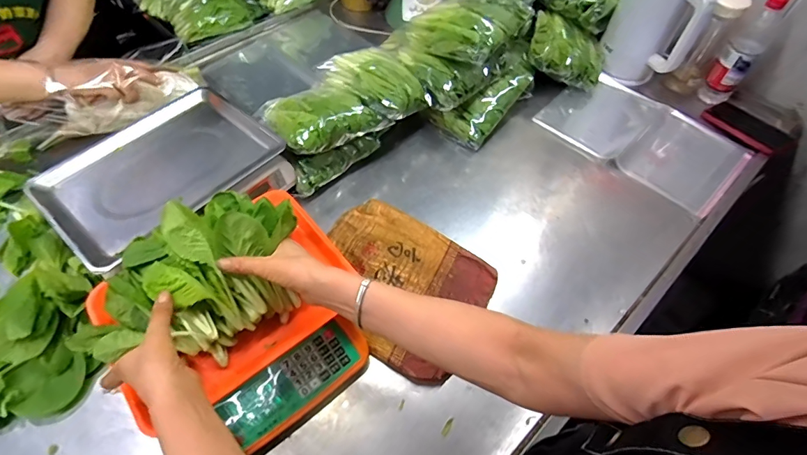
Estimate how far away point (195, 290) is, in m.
0.429
